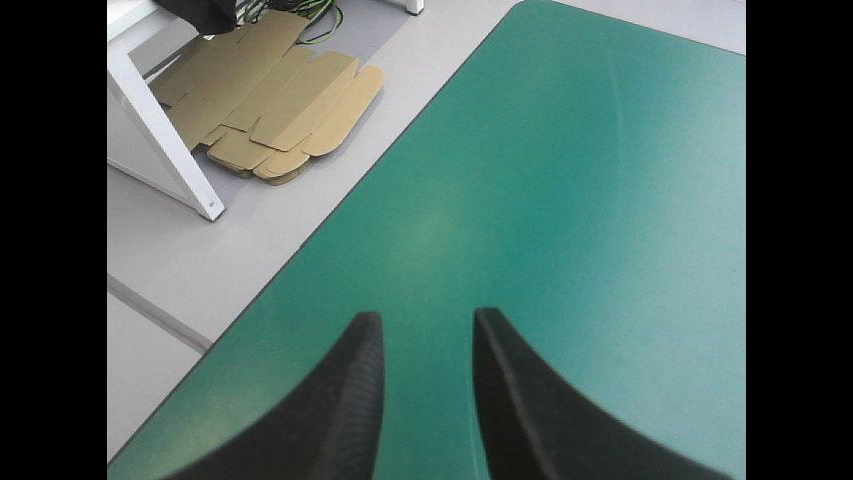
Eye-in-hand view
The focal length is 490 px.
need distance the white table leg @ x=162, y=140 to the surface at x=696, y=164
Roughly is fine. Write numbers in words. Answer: Ninety-four centimetres.
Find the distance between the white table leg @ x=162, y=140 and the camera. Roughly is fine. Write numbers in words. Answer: Ninety-seven centimetres.
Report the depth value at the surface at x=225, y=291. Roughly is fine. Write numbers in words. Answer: One hundred eight centimetres.
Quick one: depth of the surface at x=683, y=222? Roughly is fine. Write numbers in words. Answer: Thirty-three centimetres.
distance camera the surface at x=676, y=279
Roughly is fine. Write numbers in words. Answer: Thirty-one centimetres.
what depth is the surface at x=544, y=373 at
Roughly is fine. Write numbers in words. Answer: Nine centimetres.
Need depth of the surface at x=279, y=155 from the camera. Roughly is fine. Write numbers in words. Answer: One hundred twenty-six centimetres.
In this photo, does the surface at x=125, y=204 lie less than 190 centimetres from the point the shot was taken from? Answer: Yep.
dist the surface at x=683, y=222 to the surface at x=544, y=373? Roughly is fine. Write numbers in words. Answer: Twenty-nine centimetres.
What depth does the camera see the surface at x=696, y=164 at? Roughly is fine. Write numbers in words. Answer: Thirty-six centimetres.
